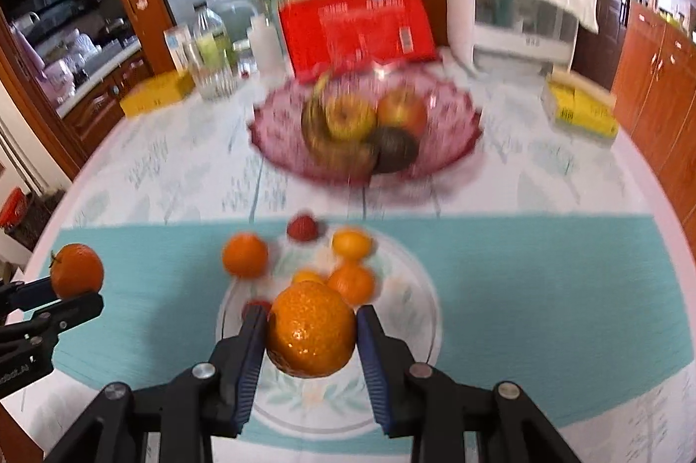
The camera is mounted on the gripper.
If this photo were flipped top to bottom, would the yellow-orange citrus appear to the left or right of the orange mandarin at (245, 255)?
Right
In a photo editor, should I drag the yellow-orange citrus left or right to bring it horizontally closer to the orange mandarin at (245, 255)?
Left
